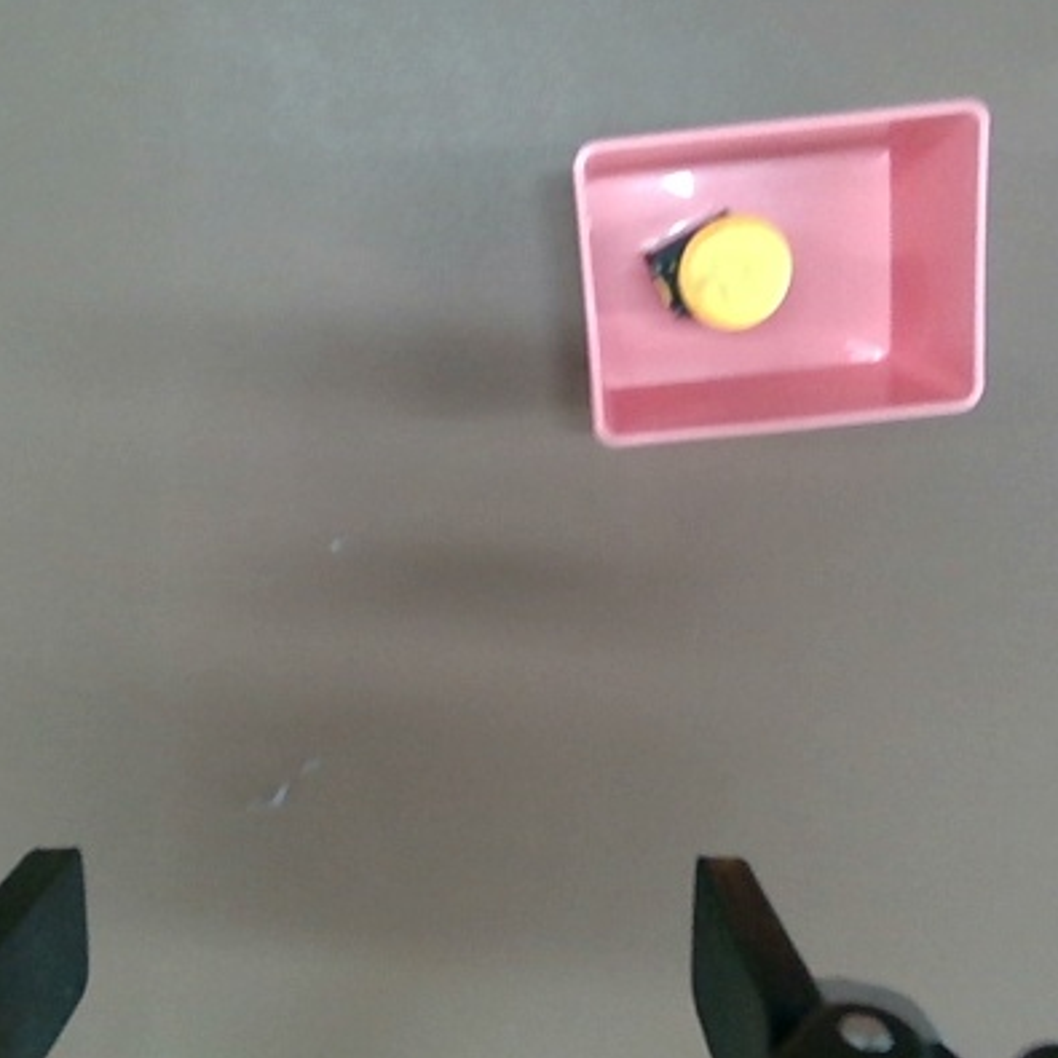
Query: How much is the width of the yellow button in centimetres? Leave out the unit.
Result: 3.8
